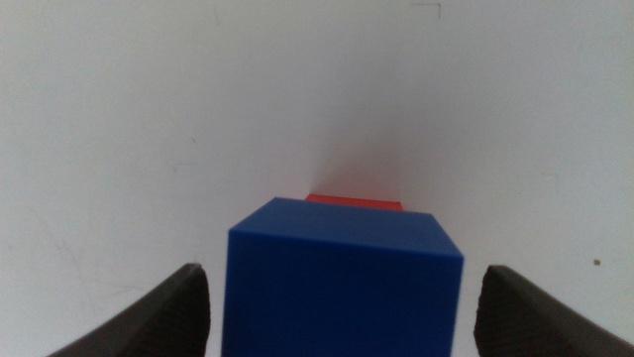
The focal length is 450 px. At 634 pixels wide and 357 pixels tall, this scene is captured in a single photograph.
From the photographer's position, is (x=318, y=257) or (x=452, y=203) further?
(x=452, y=203)

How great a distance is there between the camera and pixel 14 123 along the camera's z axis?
23.9cm

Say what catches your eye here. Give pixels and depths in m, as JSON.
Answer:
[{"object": "blue cube", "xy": [341, 283], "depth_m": 0.139}]

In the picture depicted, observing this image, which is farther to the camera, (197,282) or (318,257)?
(318,257)

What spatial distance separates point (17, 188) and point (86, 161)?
4.3cm

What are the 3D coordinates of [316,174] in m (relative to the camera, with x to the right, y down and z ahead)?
(0.000, -0.002, 0.229)

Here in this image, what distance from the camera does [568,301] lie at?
226 millimetres

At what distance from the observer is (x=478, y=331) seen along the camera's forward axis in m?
0.118

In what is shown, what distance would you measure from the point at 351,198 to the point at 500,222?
7.6 centimetres

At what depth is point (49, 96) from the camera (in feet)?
0.773

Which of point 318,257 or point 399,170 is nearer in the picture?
point 318,257

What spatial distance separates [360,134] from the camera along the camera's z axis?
8.92 inches

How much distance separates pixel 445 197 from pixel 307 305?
11.5 cm

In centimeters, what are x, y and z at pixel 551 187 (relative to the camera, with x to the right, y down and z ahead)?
(11.5, 0.5, 22.2)

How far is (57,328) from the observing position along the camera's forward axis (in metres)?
0.248

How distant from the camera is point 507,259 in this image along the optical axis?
227 millimetres

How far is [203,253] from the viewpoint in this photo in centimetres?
23.7

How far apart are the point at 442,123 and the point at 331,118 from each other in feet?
0.182
